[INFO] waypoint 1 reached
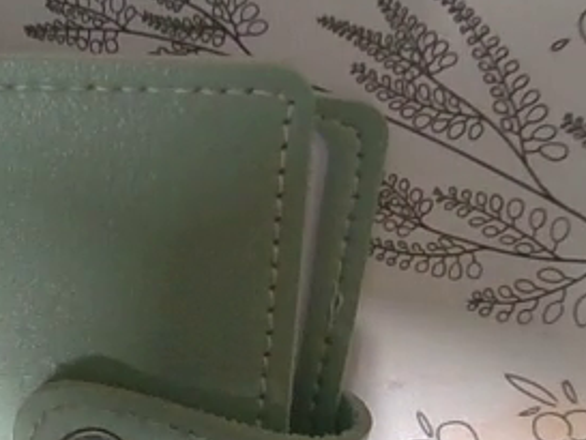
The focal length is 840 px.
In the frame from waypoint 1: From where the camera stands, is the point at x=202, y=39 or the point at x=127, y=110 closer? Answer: point at x=127, y=110
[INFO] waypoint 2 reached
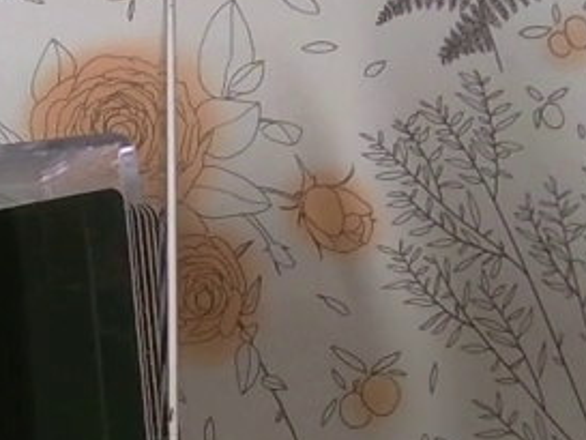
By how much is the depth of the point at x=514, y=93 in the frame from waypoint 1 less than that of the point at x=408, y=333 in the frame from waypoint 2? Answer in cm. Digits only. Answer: 10.2
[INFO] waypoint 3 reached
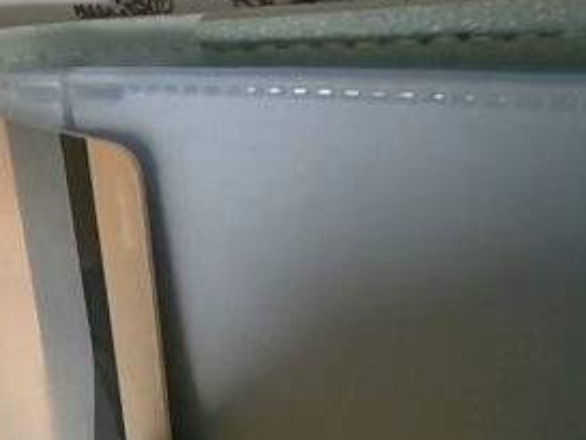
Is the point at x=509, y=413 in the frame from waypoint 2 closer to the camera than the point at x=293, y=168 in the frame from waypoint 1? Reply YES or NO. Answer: NO
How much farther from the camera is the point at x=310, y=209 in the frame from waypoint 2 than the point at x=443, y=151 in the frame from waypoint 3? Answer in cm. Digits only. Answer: 14.4
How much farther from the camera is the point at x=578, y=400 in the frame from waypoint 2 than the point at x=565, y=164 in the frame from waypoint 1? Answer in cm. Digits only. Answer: 11.1
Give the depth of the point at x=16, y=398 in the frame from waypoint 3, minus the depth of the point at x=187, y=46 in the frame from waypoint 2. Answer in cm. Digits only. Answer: -9.7
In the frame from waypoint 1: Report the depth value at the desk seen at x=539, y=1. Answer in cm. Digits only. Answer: 11.0
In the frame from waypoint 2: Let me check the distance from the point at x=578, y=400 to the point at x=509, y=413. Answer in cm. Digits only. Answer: 1.9
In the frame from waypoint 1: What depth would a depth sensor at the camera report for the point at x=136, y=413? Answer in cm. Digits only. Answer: 10.3
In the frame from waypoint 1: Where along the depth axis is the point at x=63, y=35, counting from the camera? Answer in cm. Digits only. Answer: 11.6
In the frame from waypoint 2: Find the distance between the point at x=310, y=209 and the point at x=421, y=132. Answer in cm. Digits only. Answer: 3.6
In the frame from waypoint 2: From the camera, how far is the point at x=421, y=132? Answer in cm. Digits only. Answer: 22.1
